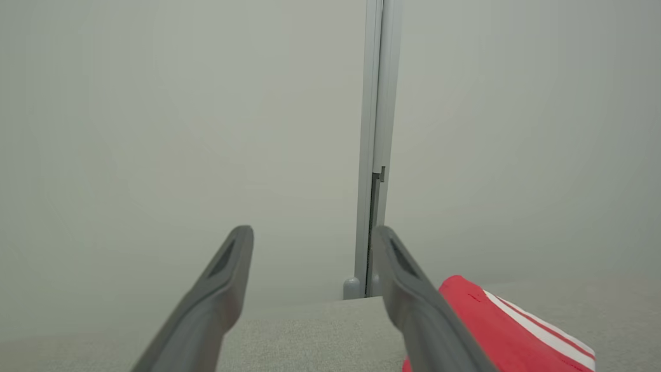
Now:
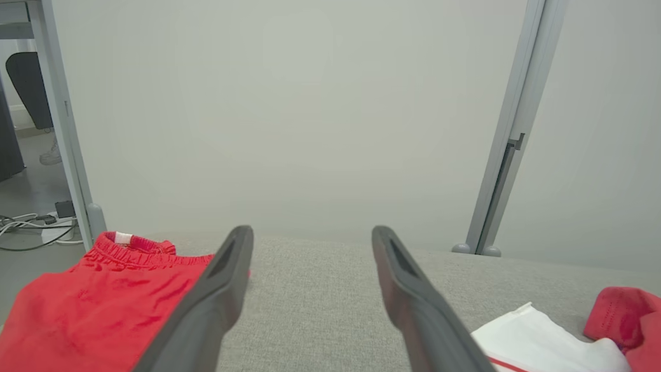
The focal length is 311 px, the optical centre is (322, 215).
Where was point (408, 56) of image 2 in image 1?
[261, 102]
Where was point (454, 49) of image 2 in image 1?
[305, 93]
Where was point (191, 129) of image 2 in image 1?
[17, 204]
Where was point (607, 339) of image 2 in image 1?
out of view
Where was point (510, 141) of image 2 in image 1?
[374, 174]
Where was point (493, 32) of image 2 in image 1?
[338, 75]
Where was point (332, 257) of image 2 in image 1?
hidden
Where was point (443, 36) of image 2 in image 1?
[292, 81]
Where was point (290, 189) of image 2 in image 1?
[157, 255]
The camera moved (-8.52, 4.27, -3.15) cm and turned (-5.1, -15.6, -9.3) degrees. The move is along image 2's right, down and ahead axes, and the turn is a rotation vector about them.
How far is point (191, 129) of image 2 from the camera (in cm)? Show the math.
In image 1: (17, 204)
Lens distortion: too large to triangulate
Depth by eye ≈ 71.0 cm
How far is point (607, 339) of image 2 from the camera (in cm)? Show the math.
In image 1: out of view, so can't triangulate
Depth by eye ≈ 26.7 cm
